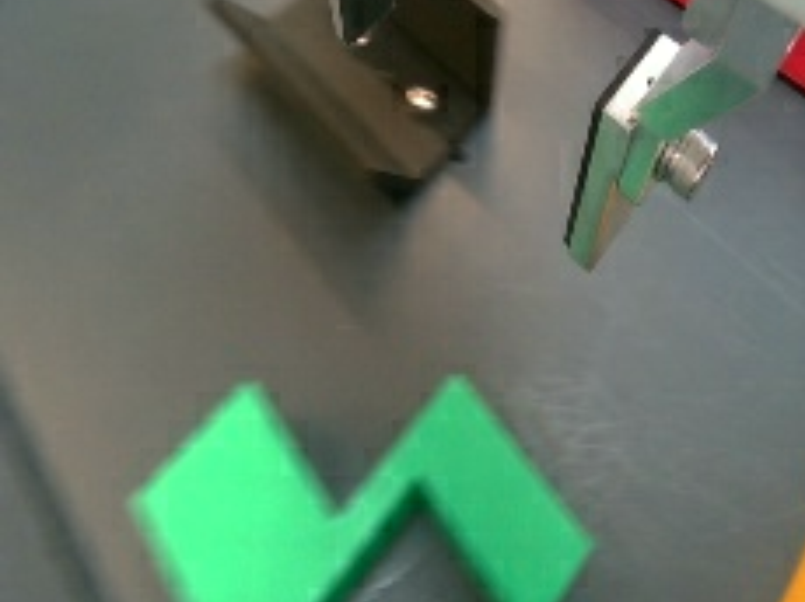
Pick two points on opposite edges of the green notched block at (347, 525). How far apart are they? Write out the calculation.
Actual size ~ 14.1 cm
Edges: (141, 525), (579, 525)
Size in the image = 579 - 141 = 438 px
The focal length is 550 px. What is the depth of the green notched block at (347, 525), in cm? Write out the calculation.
Depth = focal length * actual size / size in the image = 550 * 14.1 / 438 = 17.7 cm
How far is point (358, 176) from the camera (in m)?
0.269
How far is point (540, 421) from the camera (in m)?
0.219
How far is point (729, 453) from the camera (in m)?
0.214
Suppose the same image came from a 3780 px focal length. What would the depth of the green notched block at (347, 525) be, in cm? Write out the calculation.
Depth = focal length * actual size / size in the image = 3780 * 14.1 / 438 = 121.7 cm
